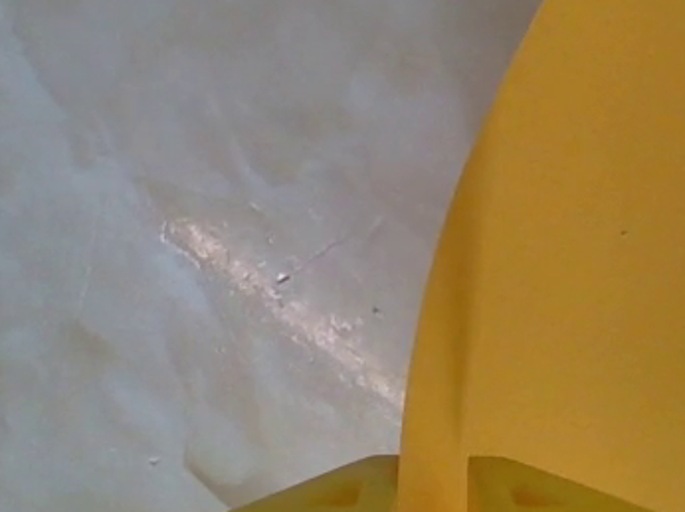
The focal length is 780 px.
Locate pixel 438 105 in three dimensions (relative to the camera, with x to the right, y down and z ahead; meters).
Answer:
(0.015, -0.024, 0.120)

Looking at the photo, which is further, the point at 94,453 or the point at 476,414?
the point at 94,453

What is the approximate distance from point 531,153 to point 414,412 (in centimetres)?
4.5

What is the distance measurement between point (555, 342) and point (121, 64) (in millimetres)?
89

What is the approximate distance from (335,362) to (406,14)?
0.058m

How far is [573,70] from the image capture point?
0.110m

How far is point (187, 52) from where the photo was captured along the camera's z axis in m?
0.136

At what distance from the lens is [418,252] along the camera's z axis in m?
0.124

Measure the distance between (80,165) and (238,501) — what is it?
6.6 centimetres

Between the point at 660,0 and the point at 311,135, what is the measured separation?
58mm

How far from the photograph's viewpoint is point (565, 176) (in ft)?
0.365

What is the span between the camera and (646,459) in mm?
110

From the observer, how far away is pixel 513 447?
11.7 cm

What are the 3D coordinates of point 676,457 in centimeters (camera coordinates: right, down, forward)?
(4.8, 2.9, 10.8)

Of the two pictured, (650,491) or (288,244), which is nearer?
(650,491)

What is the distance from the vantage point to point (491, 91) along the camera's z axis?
117mm

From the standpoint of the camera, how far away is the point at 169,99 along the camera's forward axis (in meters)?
0.138

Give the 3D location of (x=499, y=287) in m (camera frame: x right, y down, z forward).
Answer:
(0.024, 0.005, 0.116)

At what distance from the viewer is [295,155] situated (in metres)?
0.130

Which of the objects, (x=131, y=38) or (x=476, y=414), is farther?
(x=131, y=38)

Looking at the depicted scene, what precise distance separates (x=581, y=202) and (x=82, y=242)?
90 millimetres
